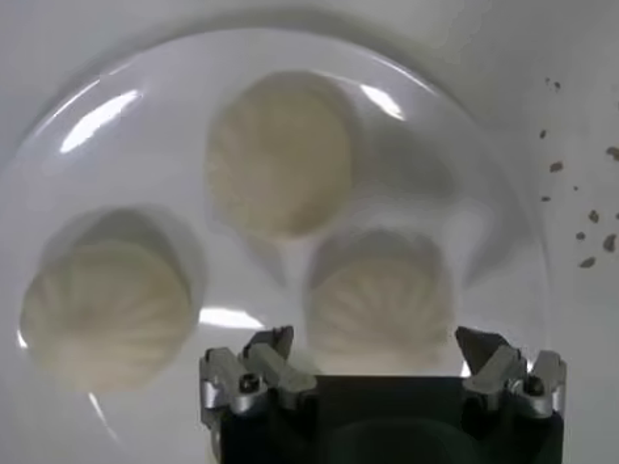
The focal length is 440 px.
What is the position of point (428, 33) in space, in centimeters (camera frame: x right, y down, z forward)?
(7.0, -11.7, 25.0)

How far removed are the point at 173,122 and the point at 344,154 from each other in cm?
9.2

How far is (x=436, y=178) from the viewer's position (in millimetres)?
243

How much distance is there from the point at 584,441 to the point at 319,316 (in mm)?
191

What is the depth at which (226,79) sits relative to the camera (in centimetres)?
23.3

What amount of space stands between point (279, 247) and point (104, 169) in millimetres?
102

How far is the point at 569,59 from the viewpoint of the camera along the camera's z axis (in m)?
0.248

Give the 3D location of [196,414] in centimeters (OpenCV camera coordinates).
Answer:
(-6.6, 10.8, 26.3)

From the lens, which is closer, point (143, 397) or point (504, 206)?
point (504, 206)

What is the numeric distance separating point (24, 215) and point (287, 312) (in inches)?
5.74

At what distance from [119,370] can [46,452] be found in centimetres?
8.5

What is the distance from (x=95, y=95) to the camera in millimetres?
230

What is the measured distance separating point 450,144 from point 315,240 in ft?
0.308

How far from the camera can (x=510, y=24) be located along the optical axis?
24.8 centimetres

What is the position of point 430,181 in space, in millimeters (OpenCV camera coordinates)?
(70, -29, 245)

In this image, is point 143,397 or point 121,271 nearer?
point 121,271

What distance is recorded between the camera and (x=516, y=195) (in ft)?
0.761

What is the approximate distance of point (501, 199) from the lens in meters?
0.235

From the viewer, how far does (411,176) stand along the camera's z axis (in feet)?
0.808

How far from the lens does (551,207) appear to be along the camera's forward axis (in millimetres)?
252
